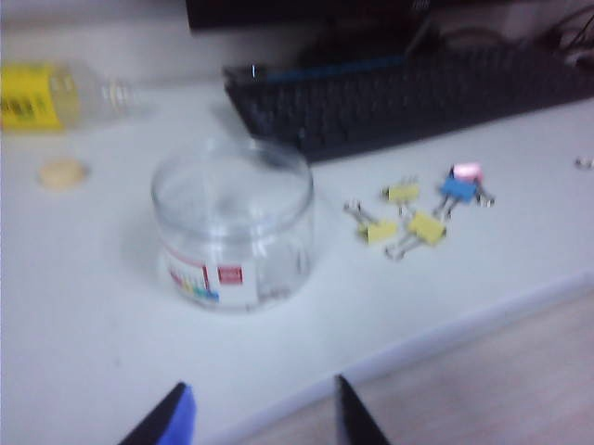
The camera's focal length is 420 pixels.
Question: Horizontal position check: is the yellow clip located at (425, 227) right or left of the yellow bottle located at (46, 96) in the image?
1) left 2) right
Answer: 2)

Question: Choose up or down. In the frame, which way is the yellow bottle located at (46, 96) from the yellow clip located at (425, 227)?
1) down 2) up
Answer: 2)

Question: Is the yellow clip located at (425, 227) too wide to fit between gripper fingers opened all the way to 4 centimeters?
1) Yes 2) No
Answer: 2)

